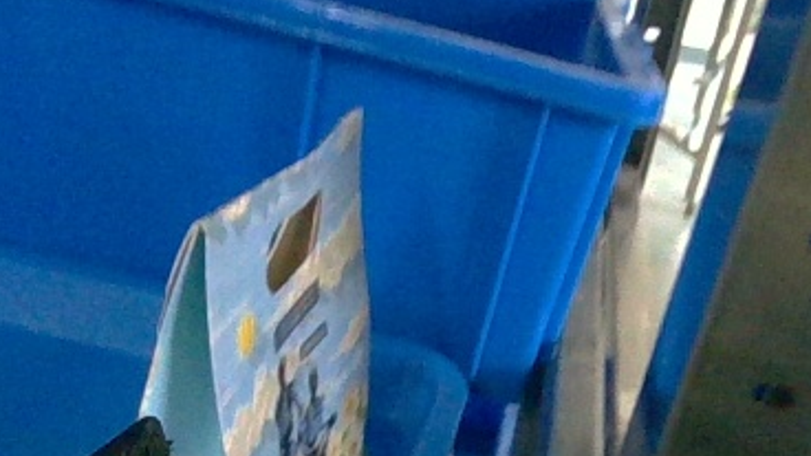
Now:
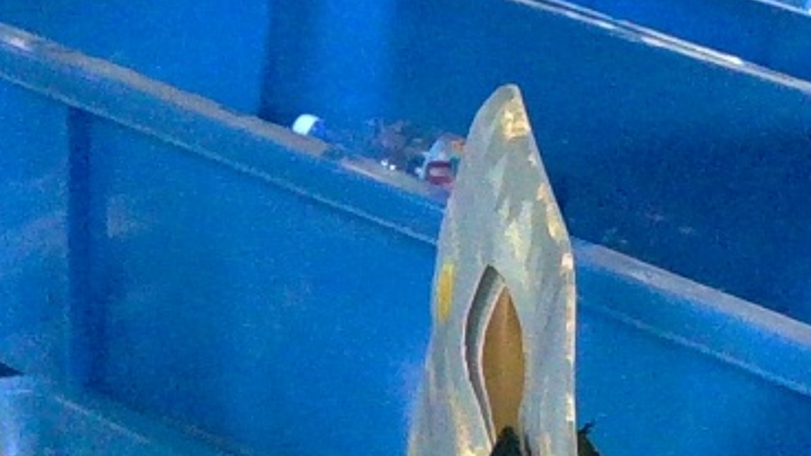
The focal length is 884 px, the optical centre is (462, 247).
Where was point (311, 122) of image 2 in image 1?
hidden
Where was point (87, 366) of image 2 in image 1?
out of view
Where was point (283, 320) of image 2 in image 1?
[106, 113]
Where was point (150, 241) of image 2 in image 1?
out of view
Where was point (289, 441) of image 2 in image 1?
[119, 230]
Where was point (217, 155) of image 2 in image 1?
out of view
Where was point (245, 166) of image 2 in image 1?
out of view
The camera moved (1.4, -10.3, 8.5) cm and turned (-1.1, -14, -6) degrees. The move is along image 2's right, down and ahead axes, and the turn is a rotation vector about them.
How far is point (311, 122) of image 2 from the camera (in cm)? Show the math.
In image 1: hidden, so can't triangulate
Depth by eye ≈ 68.2 cm
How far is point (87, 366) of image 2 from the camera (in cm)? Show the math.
In image 1: out of view, so can't triangulate
Depth by eye ≈ 37.8 cm
